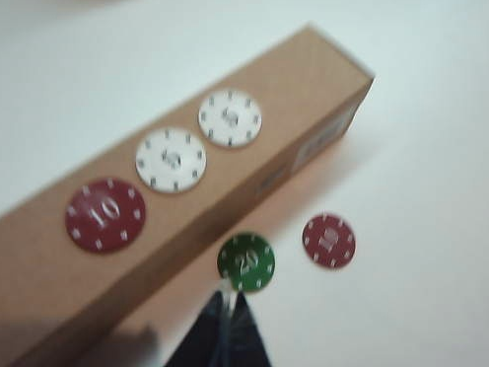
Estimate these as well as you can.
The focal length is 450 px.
Relative to where the hand is now, is the box at pixel 33,297 left or right? Reply in plain English.

left

Is the gripper going to be short of the box at pixel 33,297 even after moving 1 in in the direction it points? (yes/no)

Yes

Euclidean distance, fingertips → the green chip at pixel 245,262? Measure in inches. Reply in plain English.

Distance is 8.2 in.

